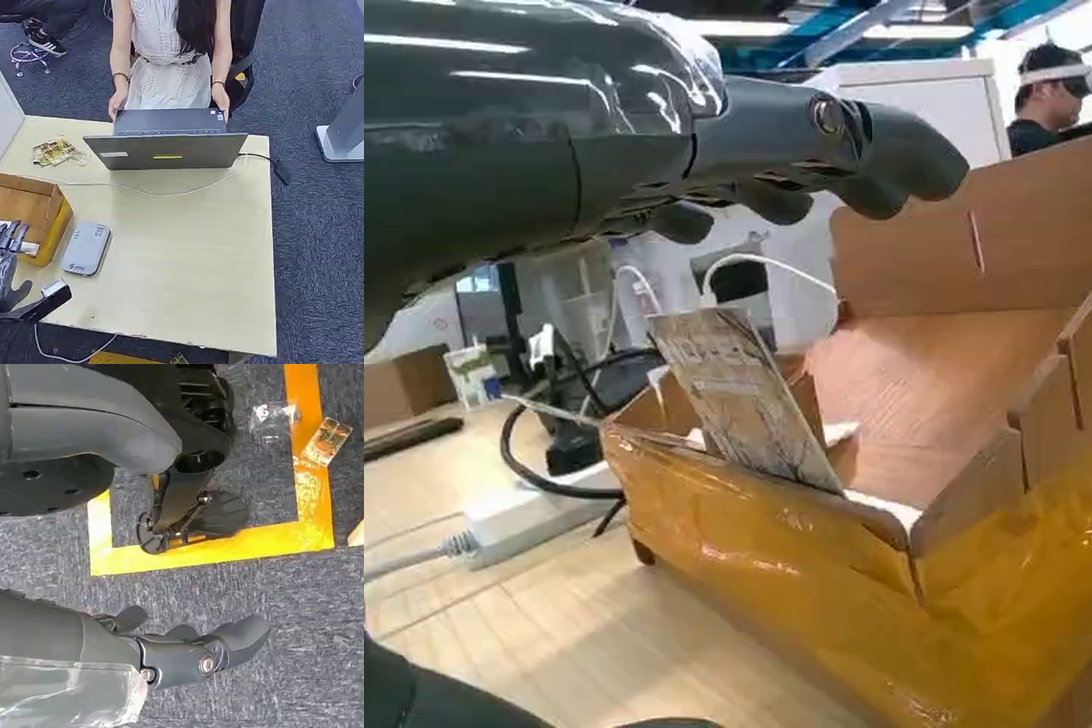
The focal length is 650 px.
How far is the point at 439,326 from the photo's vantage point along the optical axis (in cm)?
147.1

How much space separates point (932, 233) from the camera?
26.6 centimetres

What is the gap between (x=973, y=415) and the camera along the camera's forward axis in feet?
0.68

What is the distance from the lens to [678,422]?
287 mm

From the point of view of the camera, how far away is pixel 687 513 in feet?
0.70

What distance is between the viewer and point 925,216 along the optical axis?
26.6 cm

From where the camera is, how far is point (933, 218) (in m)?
0.26

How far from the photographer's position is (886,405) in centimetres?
24.4

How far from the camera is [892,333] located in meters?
0.29
